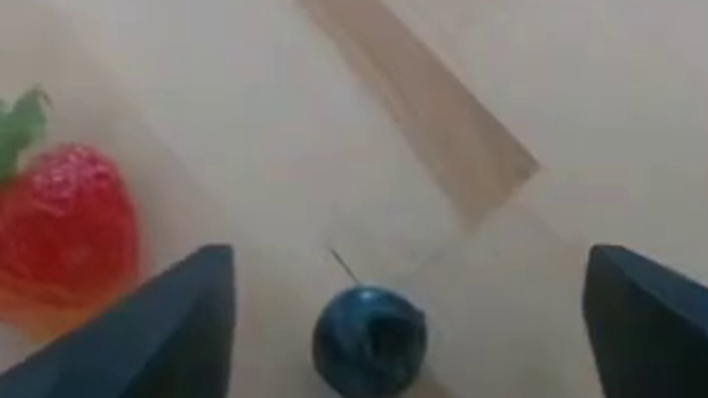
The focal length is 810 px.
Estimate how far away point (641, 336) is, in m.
0.090
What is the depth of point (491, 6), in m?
0.138
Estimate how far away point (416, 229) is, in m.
0.122
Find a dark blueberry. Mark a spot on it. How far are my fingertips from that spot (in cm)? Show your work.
Where the fingertips would meet: at (425, 282), depth ~ 11.0 cm
Dark blueberry: at (366, 344), depth ~ 10.6 cm
Forward = object depth - fingertip depth = 10.6 - 11.0 = -0.4 cm
Right of the fingertips ~ -0.8 cm
Down from the fingertips ~ 0.7 cm
Distance = sqrt(forward**2 + right**2 + down**2) = sqrt((-0.4)**2 + (-0.8)**2 + 0.7**2) = 1.1 cm
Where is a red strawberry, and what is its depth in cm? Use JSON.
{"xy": [36, 231], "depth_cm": 10.4}
